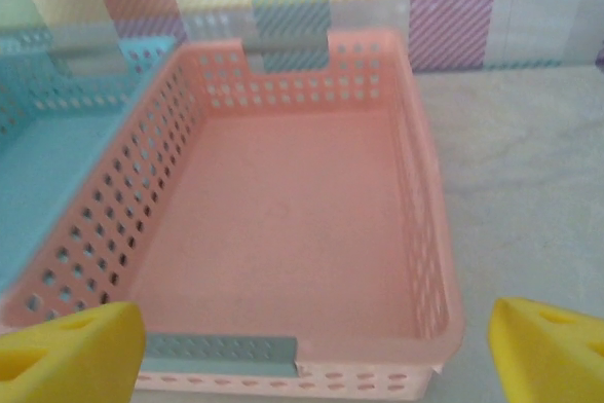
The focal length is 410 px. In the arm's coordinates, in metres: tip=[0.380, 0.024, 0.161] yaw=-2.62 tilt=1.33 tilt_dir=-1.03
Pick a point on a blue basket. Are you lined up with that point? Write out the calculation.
Blue basket: at (36, 157)
Where the gripper would land if it went straight down: below the picture
Error right in the picture ≈ -0.298 m
Error up in the picture ≈ 0.273 m
Picture right, in the arm's axes = (cos(yaw), sin(yaw)) = (cos(-2.62), sin(-2.62)) = (-0.867, -0.498)
Picture up, in the arm's axes = (-sin(yaw), cos(yaw)) = (0.498, -0.867)
Move = error right × picture right + error up × picture up = -0.298 × (-0.867, -0.498) + 0.273 × (0.498, -0.867) = (0.394, -0.088) m
Goal = tip + move = (0.380, 0.024) + (0.394, -0.088) = (0.774, -0.064) m
Length of the move = √(0.394² + (-0.088)²) = 0.404 m
Lined up (within 0.02 m)? 0.404 ≥ 0.02, so no
